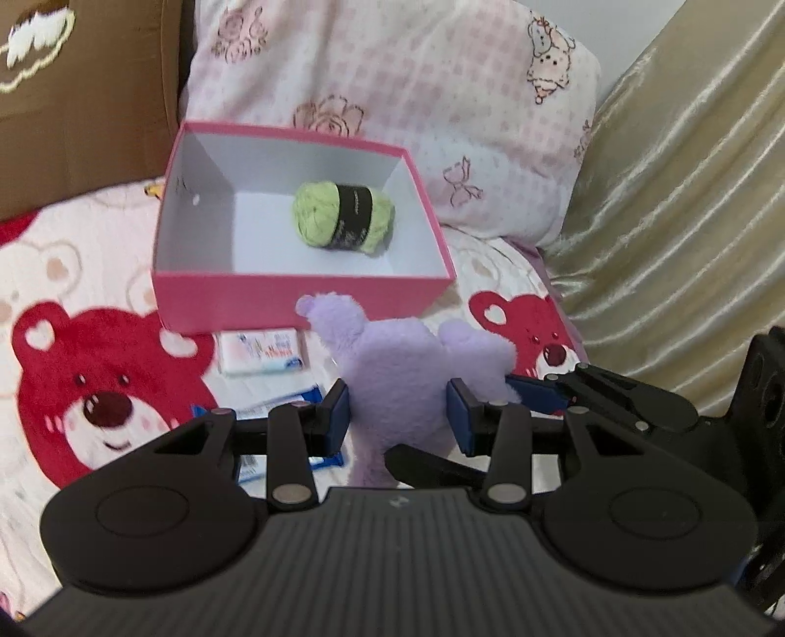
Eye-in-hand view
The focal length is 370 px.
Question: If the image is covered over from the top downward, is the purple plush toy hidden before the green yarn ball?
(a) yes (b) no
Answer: b

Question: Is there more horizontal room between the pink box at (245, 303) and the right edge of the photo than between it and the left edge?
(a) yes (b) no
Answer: a

